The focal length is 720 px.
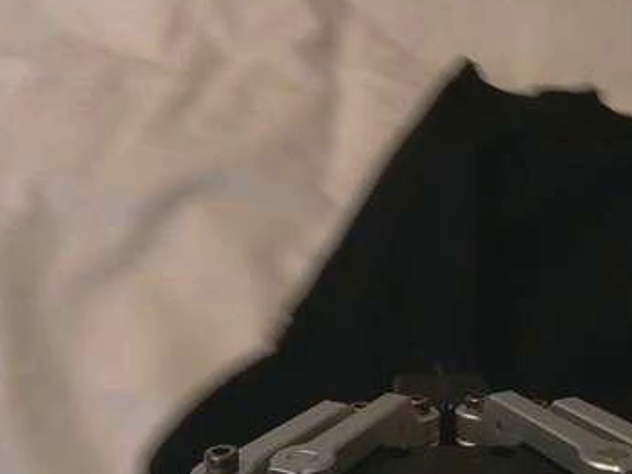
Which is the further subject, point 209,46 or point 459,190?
point 209,46

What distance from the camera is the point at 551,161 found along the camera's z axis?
35.7cm

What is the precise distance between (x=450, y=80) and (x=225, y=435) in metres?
0.25

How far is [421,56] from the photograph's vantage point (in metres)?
0.46

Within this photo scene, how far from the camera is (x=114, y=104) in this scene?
37.7 cm

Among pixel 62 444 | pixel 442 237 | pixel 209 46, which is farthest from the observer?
pixel 209 46

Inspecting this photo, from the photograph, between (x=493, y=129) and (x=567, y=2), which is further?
(x=567, y=2)

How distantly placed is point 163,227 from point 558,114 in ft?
0.74

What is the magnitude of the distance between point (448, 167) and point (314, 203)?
7.0cm

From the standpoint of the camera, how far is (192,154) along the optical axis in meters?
0.35

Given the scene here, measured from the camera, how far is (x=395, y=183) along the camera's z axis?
1.106 ft

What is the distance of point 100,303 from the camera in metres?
0.28

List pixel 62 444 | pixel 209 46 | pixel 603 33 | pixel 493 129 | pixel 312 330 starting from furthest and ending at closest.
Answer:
pixel 603 33
pixel 209 46
pixel 493 129
pixel 312 330
pixel 62 444

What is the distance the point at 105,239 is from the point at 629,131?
283mm

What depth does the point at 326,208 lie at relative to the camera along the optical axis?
32.9 cm

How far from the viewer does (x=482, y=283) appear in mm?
299

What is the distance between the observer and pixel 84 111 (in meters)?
0.37

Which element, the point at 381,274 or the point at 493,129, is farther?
the point at 493,129

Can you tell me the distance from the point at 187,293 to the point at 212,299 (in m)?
0.01

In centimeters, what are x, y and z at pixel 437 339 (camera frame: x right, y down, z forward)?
(4.8, 4.0, 27.8)

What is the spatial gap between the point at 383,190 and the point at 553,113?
5.03 inches

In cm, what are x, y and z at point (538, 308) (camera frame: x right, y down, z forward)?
(9.4, 3.0, 29.3)

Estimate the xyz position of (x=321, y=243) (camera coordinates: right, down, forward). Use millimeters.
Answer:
(3, 3, 313)
